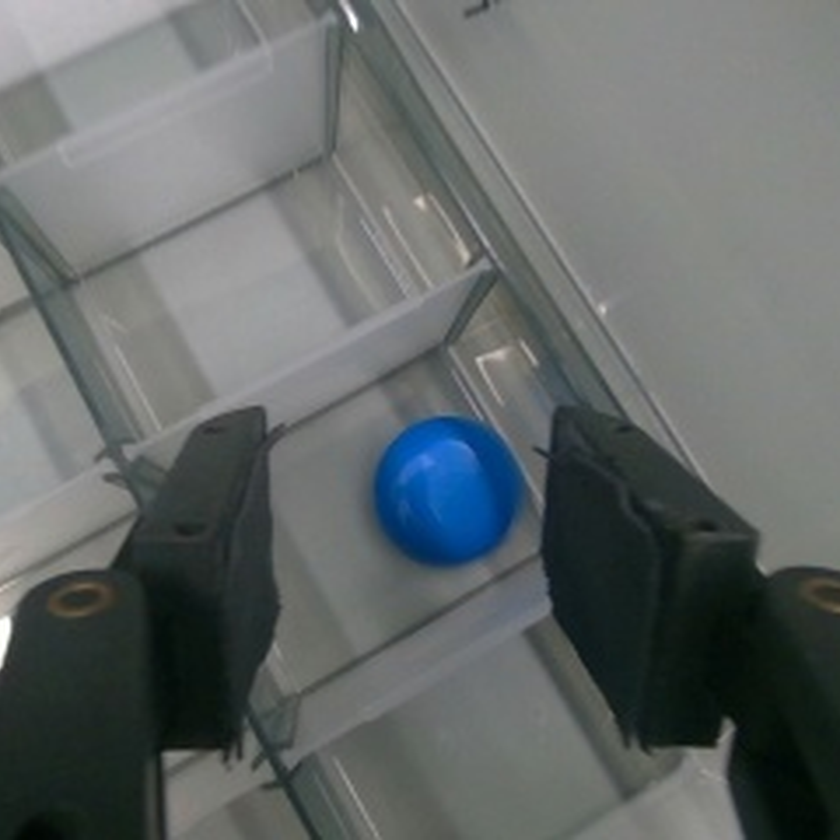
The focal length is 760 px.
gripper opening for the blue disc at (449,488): 26mm
